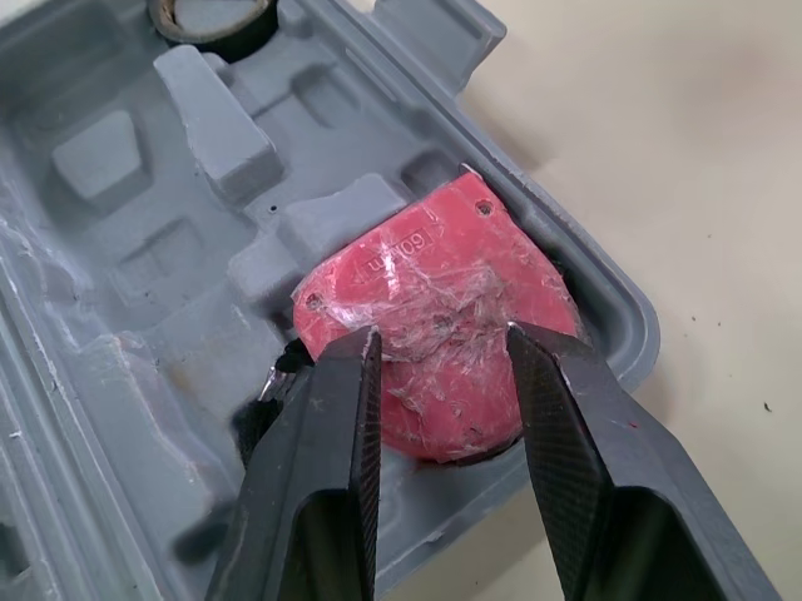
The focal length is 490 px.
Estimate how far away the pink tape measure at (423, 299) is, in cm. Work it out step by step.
Real size ~ 5.1 cm
Endpoints: (367, 231), (519, 416)
Apparent size = sqrt((519 - 367)**2 + (416 - 231)**2) = 239 px
Distance = focal length * real size / apparent size = 490 * 5.1 / 239 = 10.5 cm
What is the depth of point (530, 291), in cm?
10.3
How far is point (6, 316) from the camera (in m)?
0.115
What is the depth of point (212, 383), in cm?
11.4
